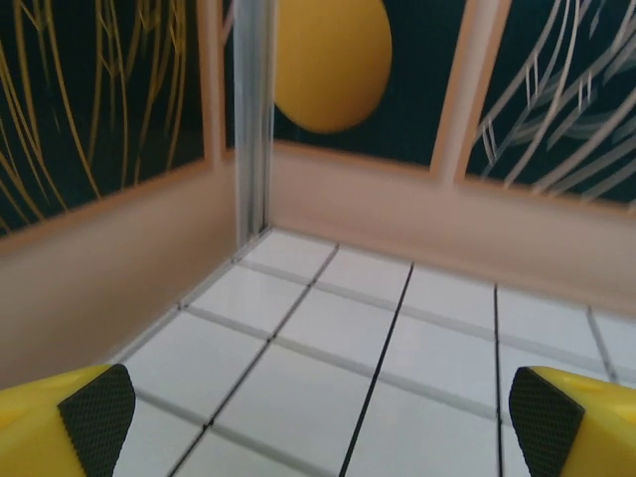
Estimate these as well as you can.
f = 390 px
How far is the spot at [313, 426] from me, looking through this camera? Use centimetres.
28.5 centimetres
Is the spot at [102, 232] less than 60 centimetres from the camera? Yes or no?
Yes
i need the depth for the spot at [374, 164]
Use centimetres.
50.4 centimetres
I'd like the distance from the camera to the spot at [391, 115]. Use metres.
0.473 metres
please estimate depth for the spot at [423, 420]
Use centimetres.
29.7 centimetres
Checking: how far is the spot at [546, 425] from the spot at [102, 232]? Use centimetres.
35.6 centimetres
